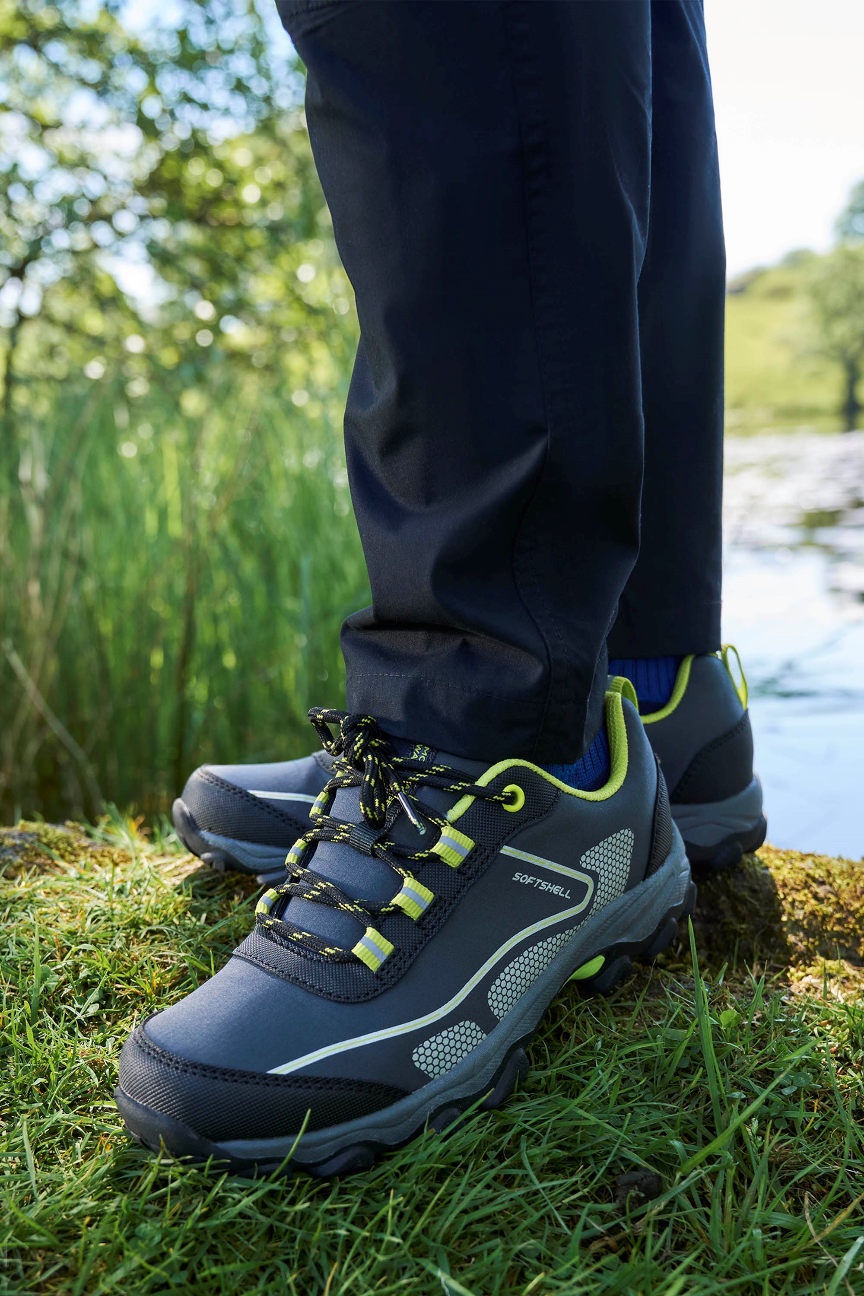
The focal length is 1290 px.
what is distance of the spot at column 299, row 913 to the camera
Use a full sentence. The camera's distance to the spot at column 299, row 913 comes out to 529 mm.
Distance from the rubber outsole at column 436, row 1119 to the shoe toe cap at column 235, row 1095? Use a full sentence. In the real scene, the shoe toe cap at column 235, row 1095 and the rubber outsole at column 436, row 1119 are separated by 81 mm, point to point.
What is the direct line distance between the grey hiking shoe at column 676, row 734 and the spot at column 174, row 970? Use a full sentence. From the grey hiking shoe at column 676, row 734 to the spot at column 174, row 970 it is 291 mm.
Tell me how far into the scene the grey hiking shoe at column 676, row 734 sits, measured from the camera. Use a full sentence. The grey hiking shoe at column 676, row 734 lies at roughly 702 mm from the camera.
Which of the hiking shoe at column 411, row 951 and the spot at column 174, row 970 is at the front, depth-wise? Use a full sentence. Out of the hiking shoe at column 411, row 951 and the spot at column 174, row 970, closest to the camera is the hiking shoe at column 411, row 951.
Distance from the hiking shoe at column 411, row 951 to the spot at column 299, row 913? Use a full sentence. A straight line from the spot at column 299, row 913 to the hiking shoe at column 411, row 951 would be 49 mm long.
